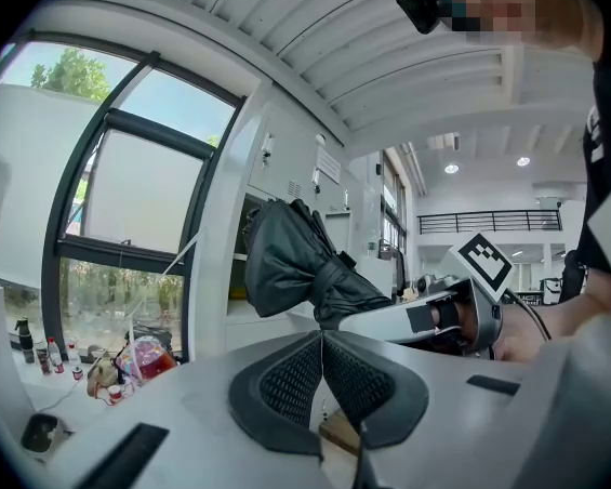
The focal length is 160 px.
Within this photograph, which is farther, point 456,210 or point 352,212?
point 456,210

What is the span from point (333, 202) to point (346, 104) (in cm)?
147.2

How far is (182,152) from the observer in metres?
0.958

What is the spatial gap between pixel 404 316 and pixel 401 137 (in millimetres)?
2053

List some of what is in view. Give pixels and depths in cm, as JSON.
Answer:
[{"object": "umbrella", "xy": [299, 262], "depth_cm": 16.7}]

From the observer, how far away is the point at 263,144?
58.8 centimetres

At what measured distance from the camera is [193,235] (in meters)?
0.980

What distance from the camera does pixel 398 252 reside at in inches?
101.05

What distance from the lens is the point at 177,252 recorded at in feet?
3.124

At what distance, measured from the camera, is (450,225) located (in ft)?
15.770

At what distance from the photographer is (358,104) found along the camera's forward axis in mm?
1431

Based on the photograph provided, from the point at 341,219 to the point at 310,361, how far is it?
56.1cm

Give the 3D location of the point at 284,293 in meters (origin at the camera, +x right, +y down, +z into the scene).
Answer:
(-0.021, 0.050, 0.161)

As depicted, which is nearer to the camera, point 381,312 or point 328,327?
point 381,312

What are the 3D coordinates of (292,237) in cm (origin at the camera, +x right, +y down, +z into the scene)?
(-1.4, -0.8, 17.9)

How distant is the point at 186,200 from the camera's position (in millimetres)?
1009

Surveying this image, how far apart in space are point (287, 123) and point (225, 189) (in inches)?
16.38

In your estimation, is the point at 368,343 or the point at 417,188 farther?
the point at 417,188
